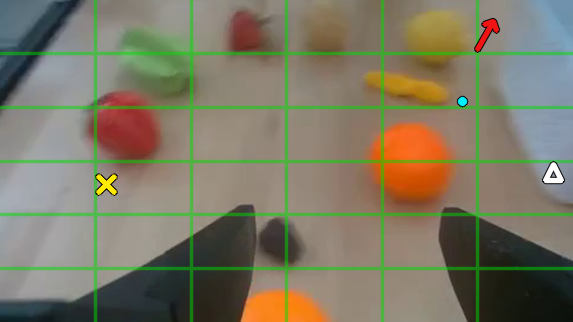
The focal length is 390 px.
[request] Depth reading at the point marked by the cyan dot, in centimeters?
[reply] 30.0 cm
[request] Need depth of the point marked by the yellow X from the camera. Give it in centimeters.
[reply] 27.9 cm
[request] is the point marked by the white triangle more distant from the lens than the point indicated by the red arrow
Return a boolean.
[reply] False
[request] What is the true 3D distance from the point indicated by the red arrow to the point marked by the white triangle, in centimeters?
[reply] 20.1 cm
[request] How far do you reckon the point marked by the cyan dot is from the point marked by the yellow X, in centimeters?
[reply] 27.3 cm
